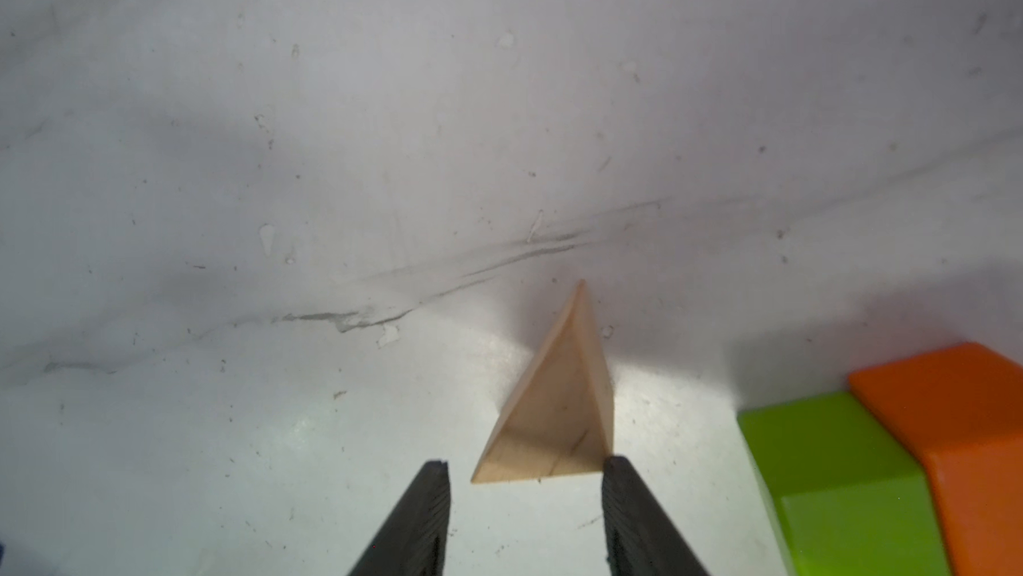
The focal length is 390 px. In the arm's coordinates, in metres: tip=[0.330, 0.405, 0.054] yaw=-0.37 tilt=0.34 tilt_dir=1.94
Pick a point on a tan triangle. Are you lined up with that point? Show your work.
Tan triangle: at (558, 401)
Going straight down, the gripper lands at: (529, 462)
Gap right in the image: about 0.007 m
Gap up in the image: about 0.017 m
Image right, in the arm's axes = (cos(yaw), sin(yaw)) = (cos(-0.37), sin(-0.37)) = (0.932, -0.362)
Image up, in the arm's axes = (-sin(yaw), cos(yaw)) = (0.362, 0.932)
Move = gap right * image right + gap up * image up = 0.007 * (0.932, -0.362) + 0.017 * (0.362, 0.932) = (0.013, 0.013) m
New position = tip + move = (0.330, 0.405) + (0.013, 0.013) = (0.343, 0.418) m
Distance to move = sqrt(0.013^2 + 0.013^2) = 0.018 m
Lined up (within 0.02 m)? 0.018 < 0.02, so yes
